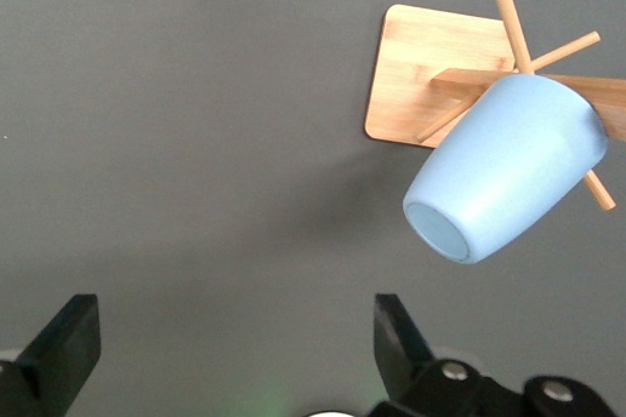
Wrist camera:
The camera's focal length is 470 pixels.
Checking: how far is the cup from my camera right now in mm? The camera is 260 mm from the cup.
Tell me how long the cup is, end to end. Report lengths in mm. It's 121 mm long.
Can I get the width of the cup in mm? About 70 mm.
